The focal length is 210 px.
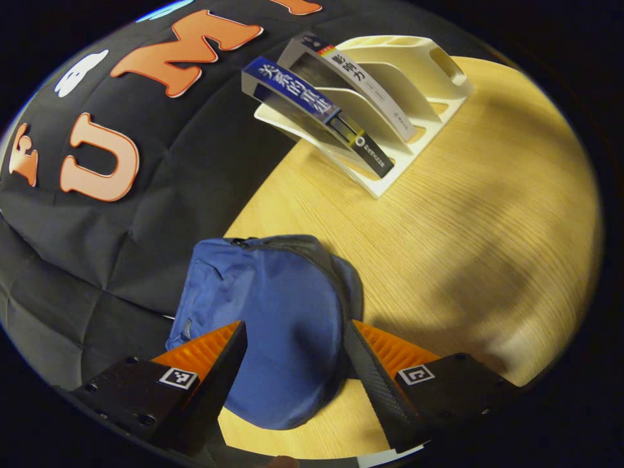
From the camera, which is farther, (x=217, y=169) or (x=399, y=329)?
(x=217, y=169)

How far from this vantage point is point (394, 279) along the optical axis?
0.207m

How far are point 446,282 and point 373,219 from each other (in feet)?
0.458

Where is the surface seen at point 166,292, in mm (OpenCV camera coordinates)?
(-604, 283, 682)

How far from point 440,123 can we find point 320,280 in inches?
12.79

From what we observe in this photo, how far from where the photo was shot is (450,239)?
0.184m

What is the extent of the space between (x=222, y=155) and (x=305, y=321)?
592mm

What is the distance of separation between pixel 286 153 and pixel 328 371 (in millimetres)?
677

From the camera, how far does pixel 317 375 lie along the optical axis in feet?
0.493

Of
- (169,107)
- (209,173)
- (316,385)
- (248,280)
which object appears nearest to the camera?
(316,385)

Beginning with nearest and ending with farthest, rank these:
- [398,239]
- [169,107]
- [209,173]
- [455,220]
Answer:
[455,220], [398,239], [169,107], [209,173]

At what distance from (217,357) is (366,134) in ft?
0.959

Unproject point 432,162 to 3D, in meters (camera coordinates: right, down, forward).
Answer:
(0.169, -0.111, 0.236)

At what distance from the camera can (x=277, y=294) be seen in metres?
0.232

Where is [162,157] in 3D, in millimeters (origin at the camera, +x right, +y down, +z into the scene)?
(-439, -267, 466)

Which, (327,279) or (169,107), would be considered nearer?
(327,279)

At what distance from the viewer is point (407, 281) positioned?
0.196m

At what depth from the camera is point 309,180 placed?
1.515 feet

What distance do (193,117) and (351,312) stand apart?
0.643m

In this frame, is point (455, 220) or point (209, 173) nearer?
point (455, 220)

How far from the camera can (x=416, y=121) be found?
28.2 centimetres

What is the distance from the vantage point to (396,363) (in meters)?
0.077

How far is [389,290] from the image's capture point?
205mm
